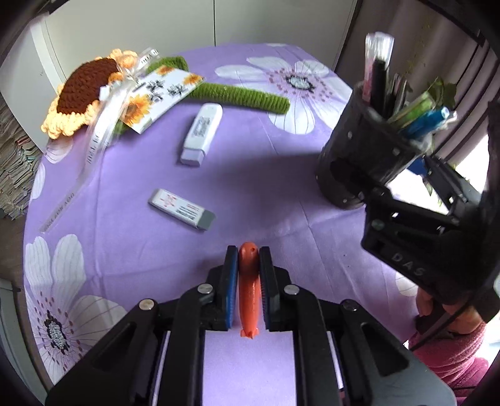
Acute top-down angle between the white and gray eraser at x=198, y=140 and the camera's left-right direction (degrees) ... 79°
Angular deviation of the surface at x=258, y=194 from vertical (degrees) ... 90°
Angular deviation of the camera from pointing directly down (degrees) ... 25°
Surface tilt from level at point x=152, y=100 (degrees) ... 7°
